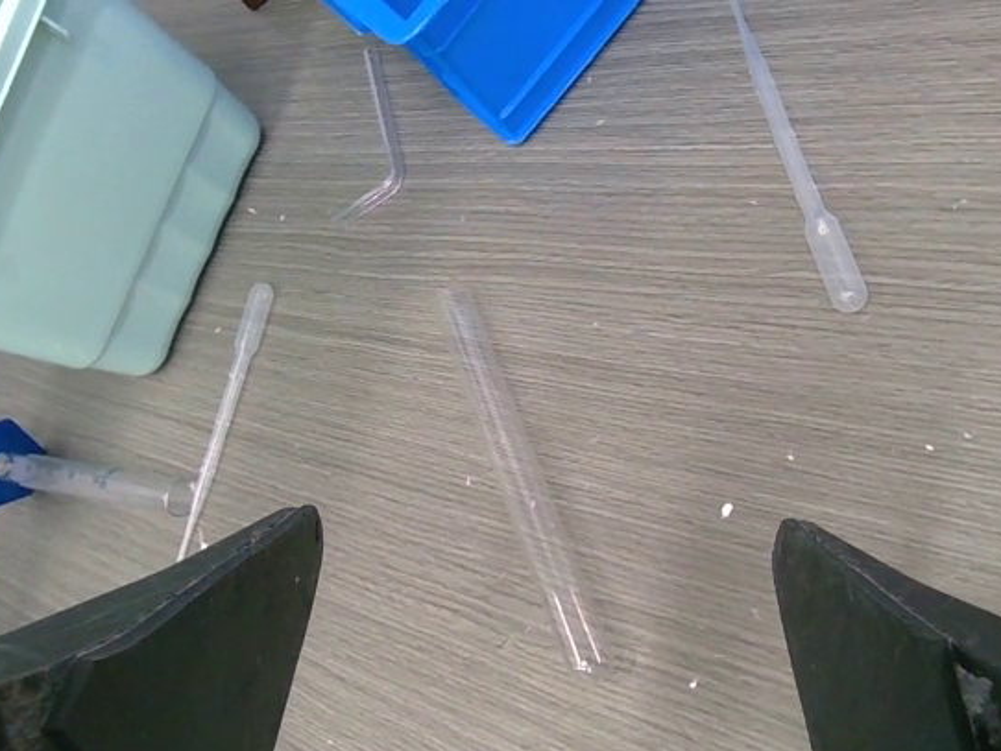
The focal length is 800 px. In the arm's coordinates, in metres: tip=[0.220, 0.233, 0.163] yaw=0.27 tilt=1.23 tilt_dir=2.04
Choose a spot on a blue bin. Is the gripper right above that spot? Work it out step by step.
Blue bin: pixel (505, 50)
Spot straight below the gripper: (766, 605)
Error right in the picture: about -0.077 m
Error up in the picture: about 0.228 m
Picture right, in the arm's axes = (cos(yaw), sin(yaw)) = (cos(0.27), sin(0.27)) = (0.964, 0.267)
Picture up, in the arm's axes = (-sin(yaw), cos(yaw)) = (-0.267, 0.964)
Move = error right * picture right + error up * picture up = -0.077 * (0.964, 0.267) + 0.228 * (-0.267, 0.964) = (-0.135, 0.199) m
Goal = tip + move = (0.220, 0.233) + (-0.135, 0.199) = (0.085, 0.432) m
Length of the move = sqrt((-0.135)^2 + 0.199^2) = 0.240 m
Lined up (within 0.02 m)? 0.240 >= 0.02, so no
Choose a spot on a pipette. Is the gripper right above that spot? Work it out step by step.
Pipette: pixel (826, 238)
Spot straight below the gripper: (766, 605)
Error right in the picture: about 0.035 m
Error up in the picture: about 0.128 m
Picture right, in the arm's axes = (cos(yaw), sin(yaw)) = (cos(0.27), sin(0.27)) = (0.964, 0.267)
Picture up, in the arm's axes = (-sin(yaw), cos(yaw)) = (-0.267, 0.964)
Move = error right * picture right + error up * picture up = 0.035 * (0.964, 0.267) + 0.128 * (-0.267, 0.964) = (0.000, 0.133) m
Goal = tip + move = (0.220, 0.233) + (0.000, 0.133) = (0.220, 0.366) m
Length of the move = sqrt(0.000^2 + 0.133^2) = 0.133 m
Lined up (within 0.02 m)? 0.133 >= 0.02, so no
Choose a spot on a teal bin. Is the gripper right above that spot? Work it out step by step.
Teal bin: pixel (12, 152)
Spot straight below the gripper: (766, 605)
Error right in the picture: about -0.284 m
Error up in the picture: about 0.201 m
Picture right, in the arm's axes = (cos(yaw), sin(yaw)) = (cos(0.27), sin(0.27)) = (0.964, 0.267)
Picture up, in the arm's axes = (-sin(yaw), cos(yaw)) = (-0.267, 0.964)
Move = error right * picture right + error up * picture up = -0.284 * (0.964, 0.267) + 0.201 * (-0.267, 0.964) = (-0.327, 0.118) m
Goal = tip + move = (0.220, 0.233) + (-0.327, 0.118) = (-0.107, 0.351) m
Length of the move = sqrt((-0.327)^2 + 0.118^2) = 0.348 m
Lined up (within 0.02 m)? 0.348 >= 0.02, so no
